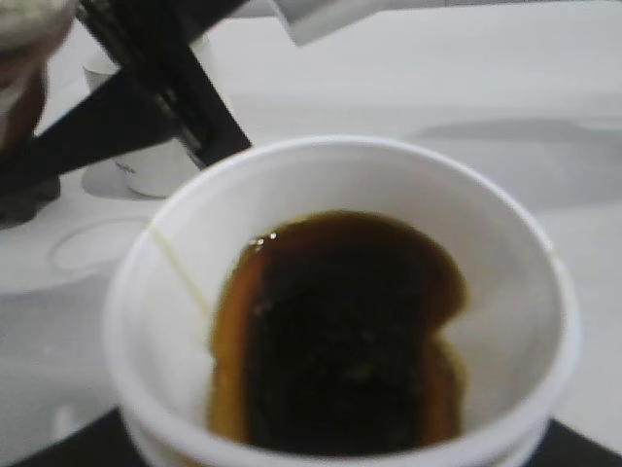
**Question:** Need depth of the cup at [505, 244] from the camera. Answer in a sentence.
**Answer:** The cup at [505, 244] has a depth from the camera of 8.8 cm.

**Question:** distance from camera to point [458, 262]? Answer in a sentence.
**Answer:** The distance from the camera to point [458, 262] is 10.1 cm.

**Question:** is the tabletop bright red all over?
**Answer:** no, the tabletop is a pale white or grey.

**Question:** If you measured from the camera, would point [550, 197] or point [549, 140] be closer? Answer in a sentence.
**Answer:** Of point [550, 197] and point [549, 140], nearest the camera position is point [550, 197].

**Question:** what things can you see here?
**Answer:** white cups, dark liquid, black gripper parts, pale tabletop

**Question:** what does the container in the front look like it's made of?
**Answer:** it looks like white plastic or coated paper.

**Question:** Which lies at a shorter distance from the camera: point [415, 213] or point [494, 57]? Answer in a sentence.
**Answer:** Out of point [415, 213] and point [494, 57], closest to the camera is point [415, 213].

